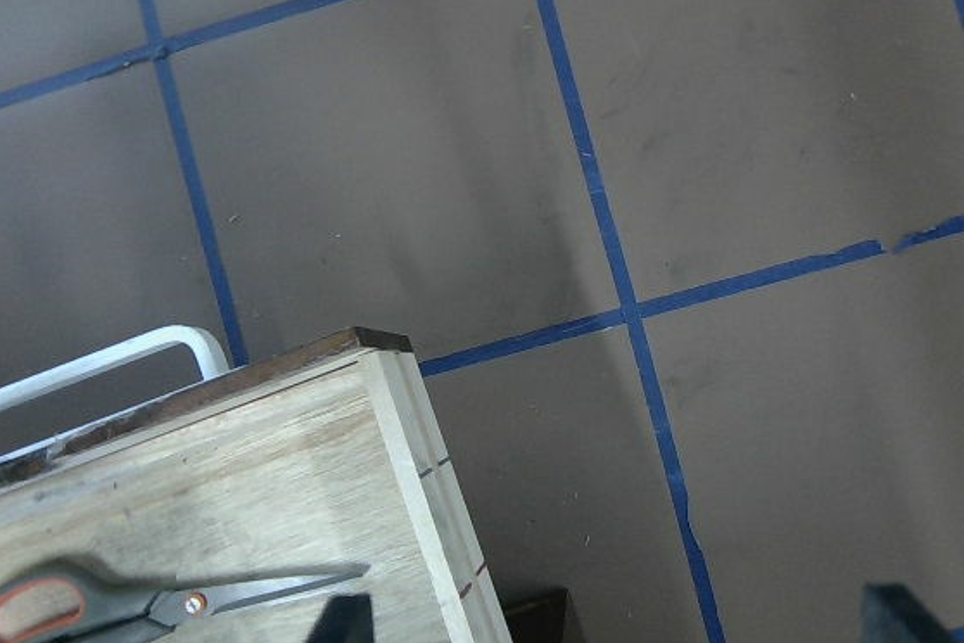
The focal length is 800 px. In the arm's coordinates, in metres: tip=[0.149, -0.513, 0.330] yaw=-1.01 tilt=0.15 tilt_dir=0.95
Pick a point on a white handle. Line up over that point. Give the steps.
White handle: pixel (197, 339)
Going straight down, the gripper lands at: (609, 428)
Offset right in the picture ~ -0.183 m
Offset up in the picture ~ 0.057 m
Picture right, in the arm's axes = (cos(yaw), sin(yaw)) = (cos(-1.01), sin(-1.01)) = (0.532, -0.847)
Picture up, in the arm's axes = (-sin(yaw), cos(yaw)) = (0.847, 0.532)
Move = offset right * picture right + offset up * picture up = -0.183 * (0.532, -0.847) + 0.057 * (0.847, 0.532) = (-0.049, 0.185) m
Target = tip + move = (0.149, -0.513) + (-0.049, 0.185) = (0.100, -0.328) m
Length of the move = sqrt((-0.049)**2 + 0.185**2) = 0.191 m
Lined up before the move (within 0.02 m)? 0.191 >= 0.02, so no
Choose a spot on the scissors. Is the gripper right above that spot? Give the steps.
Scissors: pixel (102, 619)
Going straight down, the gripper lands at: (609, 428)
Offset right in the picture ~ -0.245 m
Offset up in the picture ~ -0.076 m
Picture right, in the arm's axes = (cos(yaw), sin(yaw)) = (cos(-1.01), sin(-1.01)) = (0.532, -0.847)
Picture up, in the arm's axes = (-sin(yaw), cos(yaw)) = (0.847, 0.532)
Move = offset right * picture right + offset up * picture up = -0.245 * (0.532, -0.847) + (-0.076) * (0.847, 0.532) = (-0.195, 0.167) m
Target = tip + move = (0.149, -0.513) + (-0.195, 0.167) = (-0.046, -0.346) m
Length of the move = sqrt((-0.195)**2 + 0.167**2) = 0.257 m
Lined up (within 0.02 m)? 0.257 >= 0.02, so no
